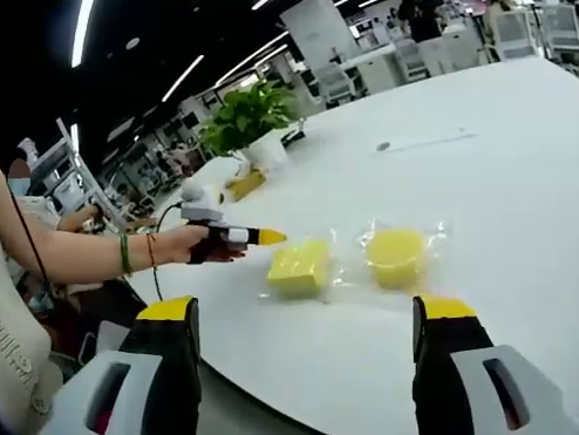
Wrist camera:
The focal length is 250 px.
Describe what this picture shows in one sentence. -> A wide-angle view over a white table in an office shows two yellow items in clear plastic wrapping, a green potted plant, and a person's hand holding a yellow-tipped device, with a gripper's two yellow-tipped fingers in the foreground.
Measure the straight-line distance from the round block at [396, 256] to point [420, 247]. -> 0.031 m
So how far away from us is the round block at [396, 256] in this picture? -> 0.281 m
What's the z-distance of point [110, 169] from the camera? -> 4.481 m
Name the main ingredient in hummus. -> Chickpeas
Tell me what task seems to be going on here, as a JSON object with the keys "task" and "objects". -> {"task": "handling wrapped yellow items on a table with yellow-tipped grippers", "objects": ["square yellow item in clear plastic", "round yellow item in clear plastic"]}
